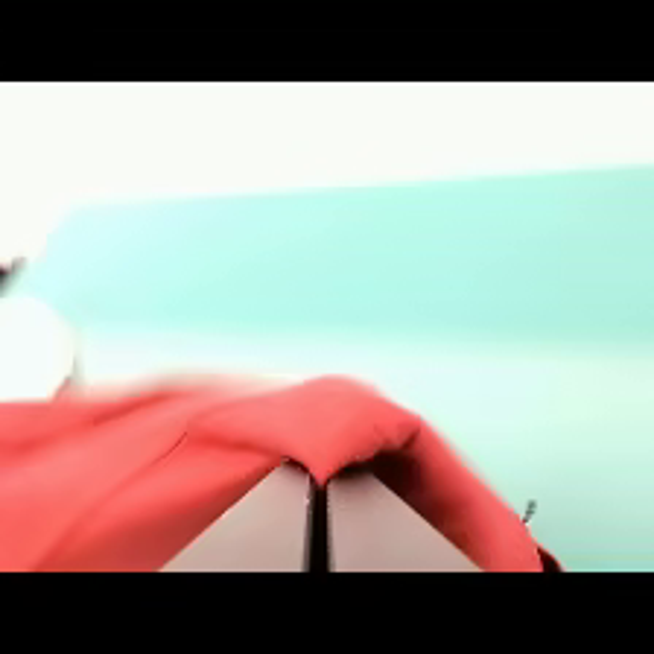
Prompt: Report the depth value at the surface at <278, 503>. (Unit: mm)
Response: Roughly 131 mm

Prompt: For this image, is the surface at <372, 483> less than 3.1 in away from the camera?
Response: No

